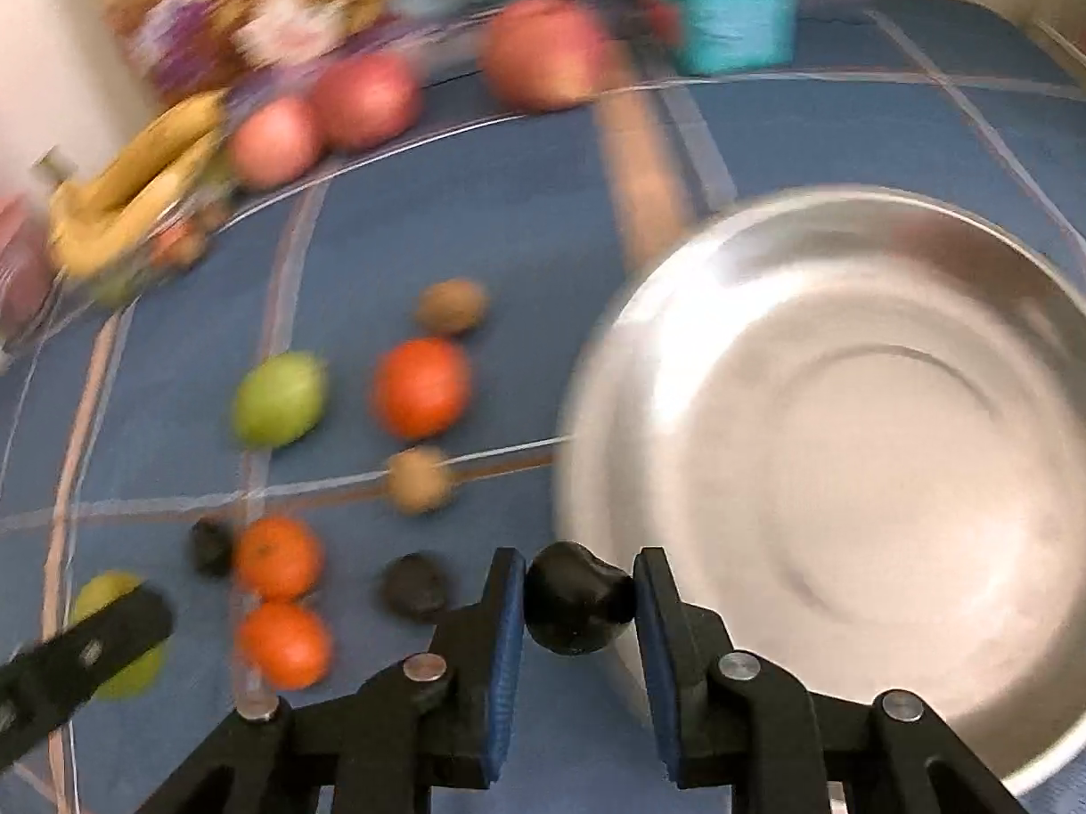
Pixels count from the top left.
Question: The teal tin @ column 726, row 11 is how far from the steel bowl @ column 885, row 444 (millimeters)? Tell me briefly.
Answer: ~253 millimetres

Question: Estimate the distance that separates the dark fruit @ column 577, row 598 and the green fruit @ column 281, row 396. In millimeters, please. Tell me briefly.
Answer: Somewhere around 166 millimetres.

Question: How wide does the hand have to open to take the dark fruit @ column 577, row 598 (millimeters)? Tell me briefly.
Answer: roughly 24 millimetres

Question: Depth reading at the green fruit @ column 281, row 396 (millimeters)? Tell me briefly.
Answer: Estimated at 208 millimetres.

